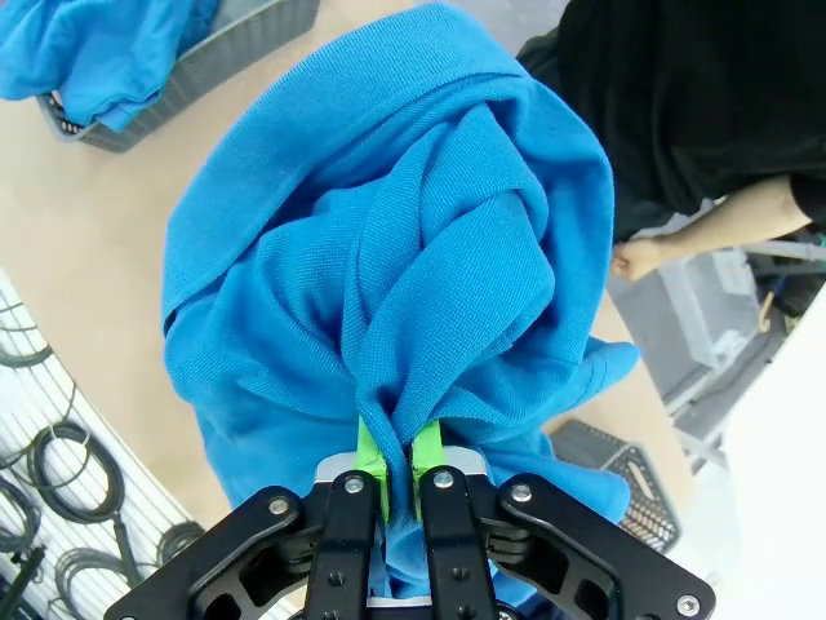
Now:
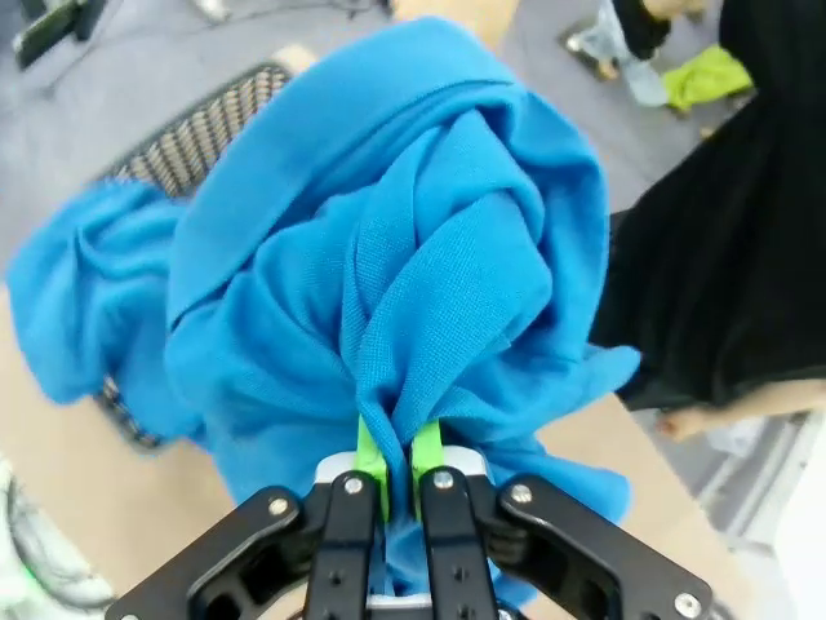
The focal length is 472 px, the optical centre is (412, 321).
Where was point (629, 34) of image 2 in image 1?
out of view
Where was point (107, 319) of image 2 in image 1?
[61, 26]
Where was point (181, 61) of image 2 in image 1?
out of view
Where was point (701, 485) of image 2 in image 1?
[672, 393]
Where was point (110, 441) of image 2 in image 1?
[55, 171]
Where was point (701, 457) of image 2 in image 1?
[677, 364]
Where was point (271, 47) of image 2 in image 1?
out of view
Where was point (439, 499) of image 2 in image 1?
on the gripper
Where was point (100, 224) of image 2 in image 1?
out of view
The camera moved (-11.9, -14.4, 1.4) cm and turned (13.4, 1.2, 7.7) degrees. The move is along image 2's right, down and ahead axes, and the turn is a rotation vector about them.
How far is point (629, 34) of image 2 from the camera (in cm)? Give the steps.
Match in image 1: out of view, so can't triangulate
Depth by eye ≈ 142.2 cm
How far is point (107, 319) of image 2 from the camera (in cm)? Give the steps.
Match in image 1: (61, 26)
Lens distortion: too large to triangulate
Depth by eye ≈ 28.5 cm
